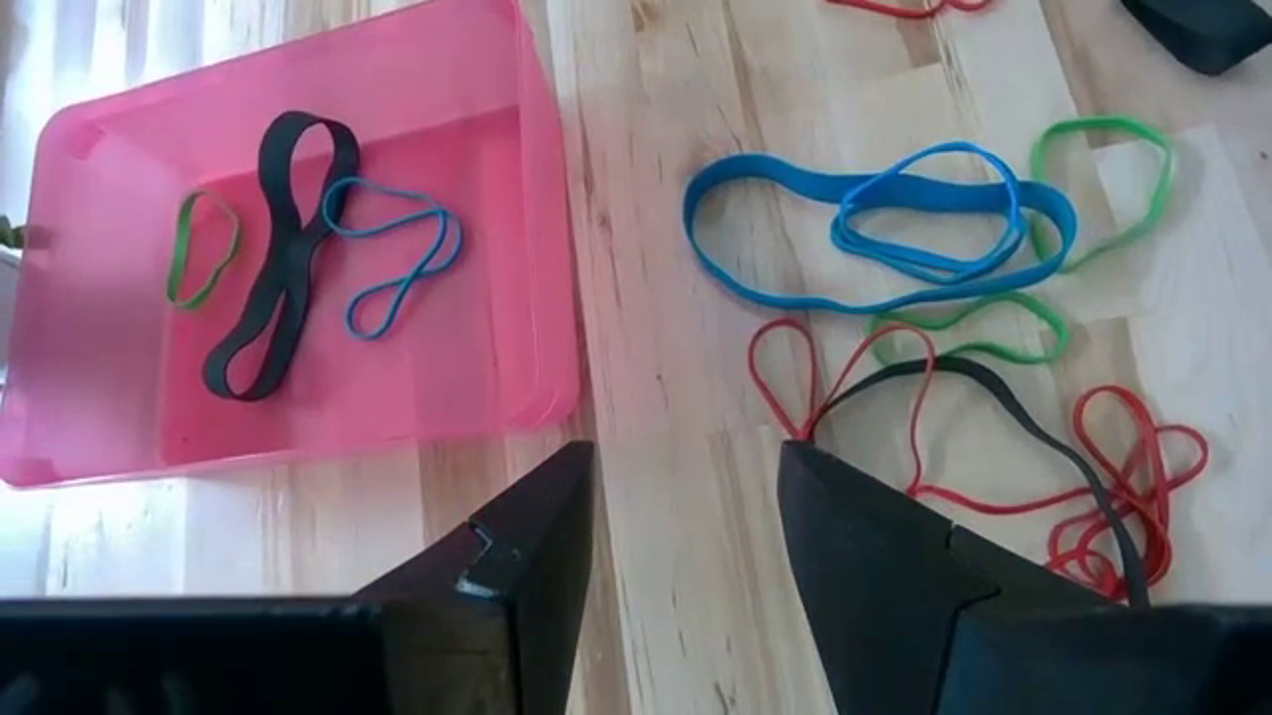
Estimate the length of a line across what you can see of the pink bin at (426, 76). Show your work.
Real size ~ 18.8 cm
Edges: (252, 55), (298, 458)
Size in pixels = sqrt((298 - 252)**2 + (458 - 55)**2) = 406 px
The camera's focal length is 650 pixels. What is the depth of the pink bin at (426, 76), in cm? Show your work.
Depth = focal length * real size / size in pixels = 650 * 18.8 / 406 = 30.1 cm
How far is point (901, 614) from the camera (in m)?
0.07
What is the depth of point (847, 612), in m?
0.08
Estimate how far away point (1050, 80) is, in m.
0.27
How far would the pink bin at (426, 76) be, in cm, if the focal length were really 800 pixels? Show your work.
Depth = focal length * real size / size in pixels = 800 * 18.8 / 406 = 37.0 cm
